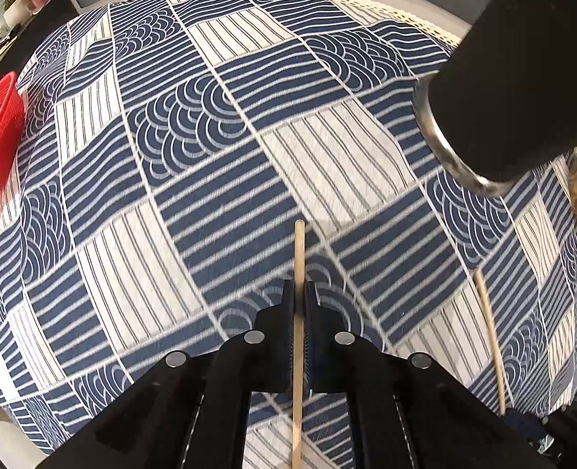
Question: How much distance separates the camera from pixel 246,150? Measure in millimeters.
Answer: It's about 133mm away.

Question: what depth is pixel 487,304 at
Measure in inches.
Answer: 4.9in.

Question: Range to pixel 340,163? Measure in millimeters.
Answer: It's roughly 134mm from the lens.

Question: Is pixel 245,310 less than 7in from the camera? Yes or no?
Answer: Yes.

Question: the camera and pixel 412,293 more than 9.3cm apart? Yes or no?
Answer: Yes.

